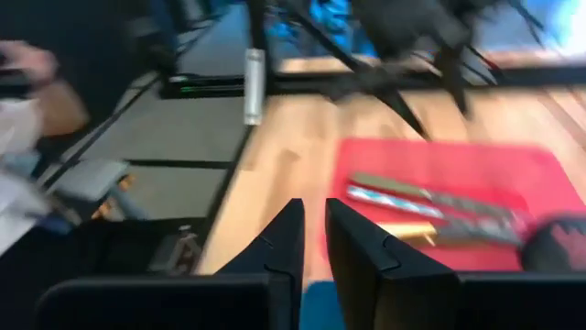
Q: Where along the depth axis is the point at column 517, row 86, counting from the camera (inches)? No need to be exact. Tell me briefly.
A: Around 22 inches.
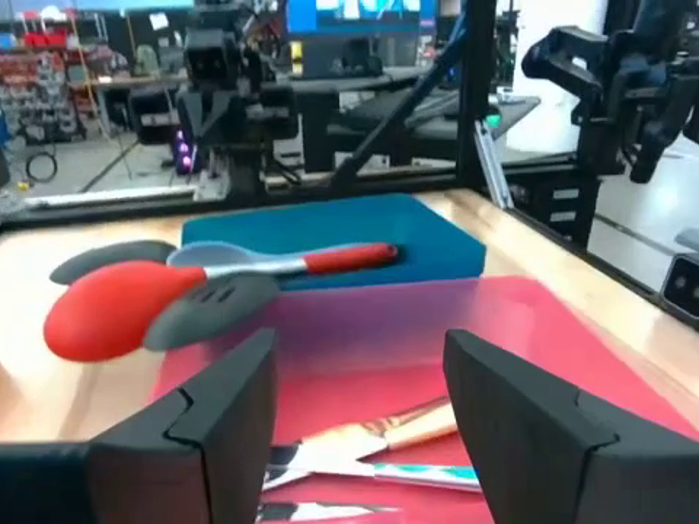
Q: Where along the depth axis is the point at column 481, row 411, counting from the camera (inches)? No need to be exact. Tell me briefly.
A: Around 3 inches.
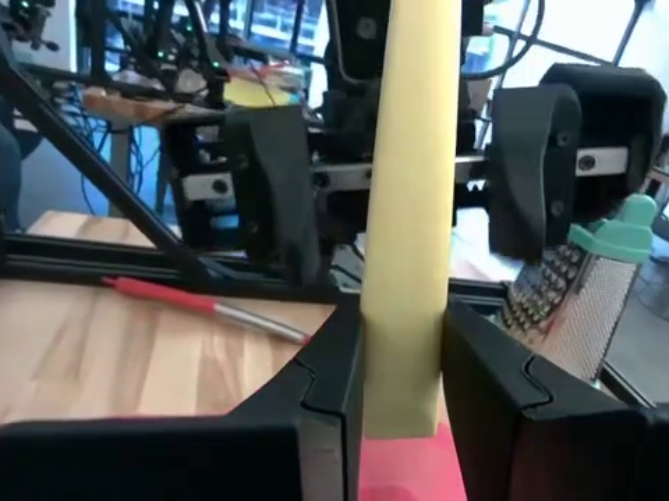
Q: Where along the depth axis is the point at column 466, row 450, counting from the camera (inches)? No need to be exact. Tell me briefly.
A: Around 3 inches.
